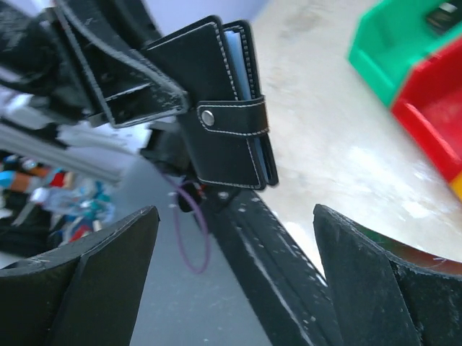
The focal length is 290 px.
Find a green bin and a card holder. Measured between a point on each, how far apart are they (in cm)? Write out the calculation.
Green bin: at (395, 37), depth ≈ 40.0 cm
Card holder: at (224, 124), depth ≈ 15.7 cm
Offset across the image ≈ 28.8 cm
Depth offset = 40.0 - 15.7 = 24.3 cm
Straight-line distance = sqrt(offset across the image^2 + depth offset^2) = sqrt(28.8^2 + 24.3^2) = 37.7 cm
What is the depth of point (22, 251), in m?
2.44
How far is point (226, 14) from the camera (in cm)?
67.9
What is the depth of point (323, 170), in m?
0.42
